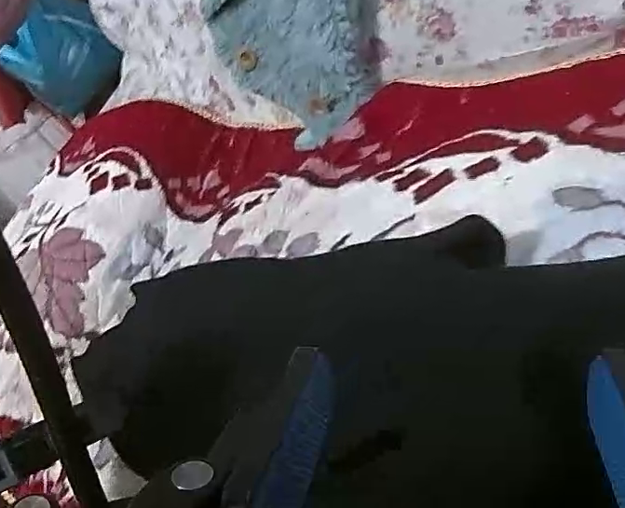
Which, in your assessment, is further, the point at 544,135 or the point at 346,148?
the point at 346,148

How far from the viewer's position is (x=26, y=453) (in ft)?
0.686

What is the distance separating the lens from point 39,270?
63.3 cm

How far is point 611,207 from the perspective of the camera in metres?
0.241

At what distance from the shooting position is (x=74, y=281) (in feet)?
2.037

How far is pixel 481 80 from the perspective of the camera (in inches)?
17.69

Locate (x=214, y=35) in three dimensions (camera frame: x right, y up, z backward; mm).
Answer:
(-126, 254, -649)

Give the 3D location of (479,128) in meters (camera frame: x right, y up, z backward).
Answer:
(0.115, 0.088, -0.385)

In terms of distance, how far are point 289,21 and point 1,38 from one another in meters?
0.750

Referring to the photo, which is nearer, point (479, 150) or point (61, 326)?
point (479, 150)

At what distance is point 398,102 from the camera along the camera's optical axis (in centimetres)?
48.0

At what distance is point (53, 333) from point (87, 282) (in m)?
0.069

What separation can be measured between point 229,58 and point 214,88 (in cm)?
8.3

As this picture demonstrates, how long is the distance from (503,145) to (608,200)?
0.109 meters

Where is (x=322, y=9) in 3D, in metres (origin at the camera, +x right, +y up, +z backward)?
(0.002, 0.215, -0.482)

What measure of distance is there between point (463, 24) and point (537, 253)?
25.9 centimetres

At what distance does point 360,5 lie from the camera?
1.579 ft

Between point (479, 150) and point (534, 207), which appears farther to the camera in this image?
point (479, 150)

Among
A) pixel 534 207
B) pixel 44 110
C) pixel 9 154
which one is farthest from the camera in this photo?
pixel 9 154

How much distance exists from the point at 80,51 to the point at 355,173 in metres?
0.909

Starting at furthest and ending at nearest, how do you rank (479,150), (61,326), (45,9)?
1. (45,9)
2. (61,326)
3. (479,150)

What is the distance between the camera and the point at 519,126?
35.0 cm

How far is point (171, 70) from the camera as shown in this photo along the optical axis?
2.573ft
